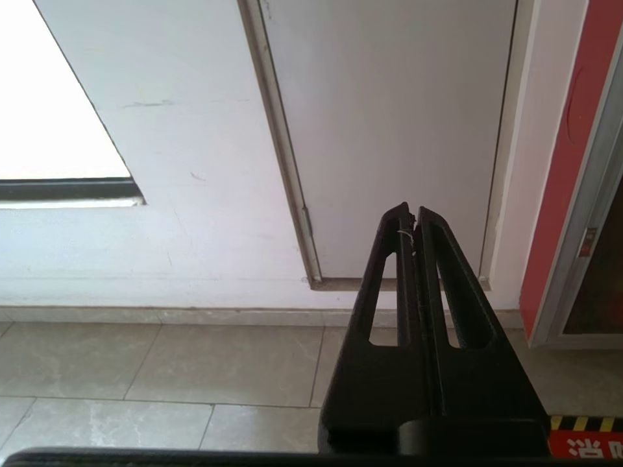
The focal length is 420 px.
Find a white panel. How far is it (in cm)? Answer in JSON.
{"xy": [387, 130], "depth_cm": 100.1}
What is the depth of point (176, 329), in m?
1.492
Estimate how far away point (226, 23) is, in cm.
83.8
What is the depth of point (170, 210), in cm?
117.3
